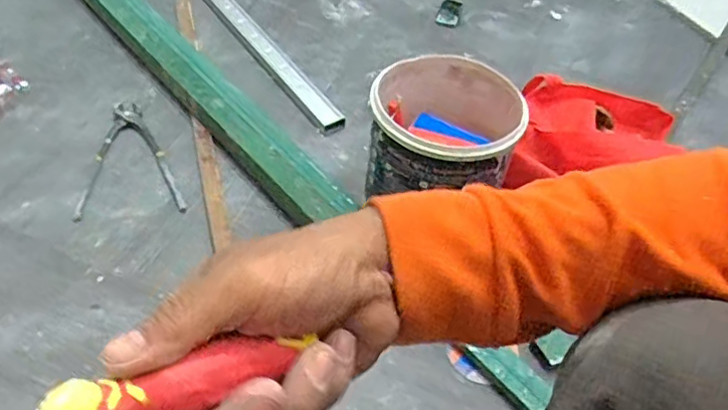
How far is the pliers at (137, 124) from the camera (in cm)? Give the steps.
Edge pixels: (134, 103), (75, 222)
Actual span parallel to the image plane ≈ 18.9 cm
Span in the image = sqrt((134 - 75)^2 + (222 - 103)^2) = 133 px
Focal length ≈ 610 px
Distance = focal length * actual span / span in the image = 610 * 18.9 / 133 = 86.7 cm
